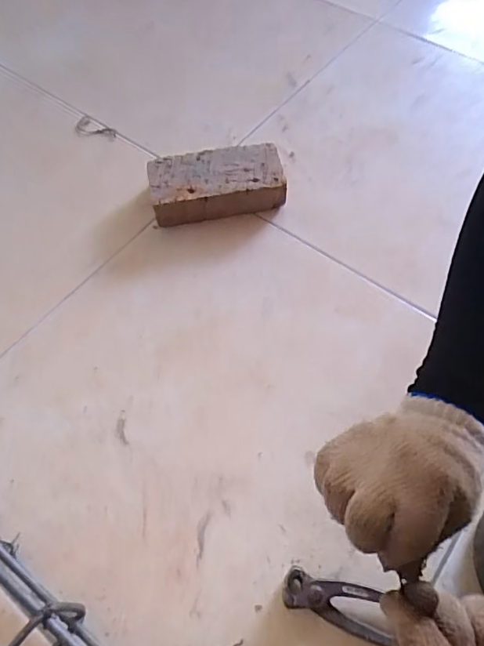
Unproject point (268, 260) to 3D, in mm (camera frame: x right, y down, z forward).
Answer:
(33, -79, 615)

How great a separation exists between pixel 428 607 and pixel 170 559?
0.234 m

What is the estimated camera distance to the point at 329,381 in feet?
1.755

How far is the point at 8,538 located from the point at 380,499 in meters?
0.357

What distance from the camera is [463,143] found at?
2.417 feet

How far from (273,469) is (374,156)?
492 millimetres

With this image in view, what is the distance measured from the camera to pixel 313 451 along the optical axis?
19.94 inches

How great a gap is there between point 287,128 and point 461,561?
602mm

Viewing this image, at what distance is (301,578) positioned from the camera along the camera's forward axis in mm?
437

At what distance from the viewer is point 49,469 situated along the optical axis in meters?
0.499

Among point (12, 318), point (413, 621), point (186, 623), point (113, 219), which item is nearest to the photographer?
point (413, 621)

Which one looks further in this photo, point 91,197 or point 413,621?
point 91,197

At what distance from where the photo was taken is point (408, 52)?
2.698ft

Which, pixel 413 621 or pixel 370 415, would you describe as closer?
pixel 413 621

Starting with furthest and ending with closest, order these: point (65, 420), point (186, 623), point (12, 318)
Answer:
point (12, 318) → point (65, 420) → point (186, 623)

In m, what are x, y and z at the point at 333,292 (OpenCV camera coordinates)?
(0.112, -0.037, 0.598)

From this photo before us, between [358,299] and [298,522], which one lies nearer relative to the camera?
[298,522]

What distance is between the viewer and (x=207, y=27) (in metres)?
1.036

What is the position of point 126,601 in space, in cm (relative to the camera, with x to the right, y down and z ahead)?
(-10.4, 25.1, 43.9)

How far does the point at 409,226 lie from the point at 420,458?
39.7cm

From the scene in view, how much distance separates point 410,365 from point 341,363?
0.075 metres

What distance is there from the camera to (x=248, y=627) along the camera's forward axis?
16.93 inches

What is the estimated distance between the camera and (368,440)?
1.157 feet
